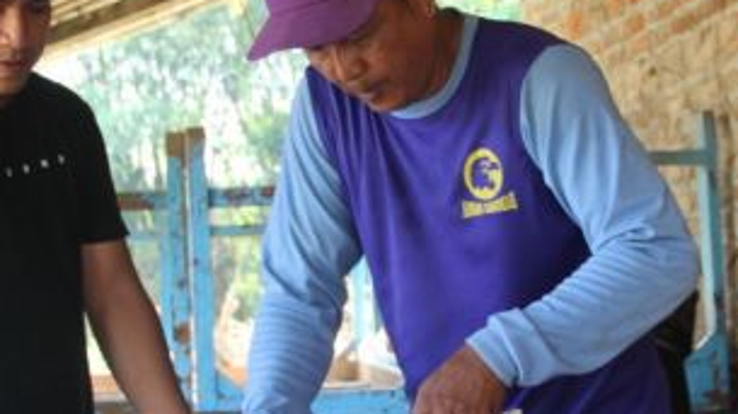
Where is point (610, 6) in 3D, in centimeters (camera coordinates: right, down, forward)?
(102, -84, 715)

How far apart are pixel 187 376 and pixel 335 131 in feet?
10.2

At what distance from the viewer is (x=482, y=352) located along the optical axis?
2.00 metres

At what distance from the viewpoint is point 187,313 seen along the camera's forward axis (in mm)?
5306

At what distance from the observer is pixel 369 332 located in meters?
10.2

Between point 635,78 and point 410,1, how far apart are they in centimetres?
466

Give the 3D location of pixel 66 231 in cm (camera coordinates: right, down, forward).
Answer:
(-45, 4, 259)

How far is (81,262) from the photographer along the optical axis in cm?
268

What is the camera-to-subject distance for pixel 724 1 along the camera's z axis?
5542 mm

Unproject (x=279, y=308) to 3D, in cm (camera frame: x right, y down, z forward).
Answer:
(-13, 14, 244)

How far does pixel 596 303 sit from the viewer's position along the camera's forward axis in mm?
2033

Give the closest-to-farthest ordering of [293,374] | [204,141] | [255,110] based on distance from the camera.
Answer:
1. [293,374]
2. [204,141]
3. [255,110]

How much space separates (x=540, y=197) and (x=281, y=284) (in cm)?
45

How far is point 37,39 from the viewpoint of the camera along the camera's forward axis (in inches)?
97.9

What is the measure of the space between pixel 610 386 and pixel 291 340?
460 millimetres

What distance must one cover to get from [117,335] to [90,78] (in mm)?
26632

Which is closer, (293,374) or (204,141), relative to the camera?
(293,374)

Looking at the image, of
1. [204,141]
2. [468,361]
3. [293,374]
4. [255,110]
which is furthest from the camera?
[255,110]

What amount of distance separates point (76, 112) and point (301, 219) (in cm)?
46

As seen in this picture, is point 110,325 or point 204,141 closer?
point 110,325

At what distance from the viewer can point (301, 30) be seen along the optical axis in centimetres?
210

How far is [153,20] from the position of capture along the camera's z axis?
11221 mm

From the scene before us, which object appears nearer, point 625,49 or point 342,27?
point 342,27
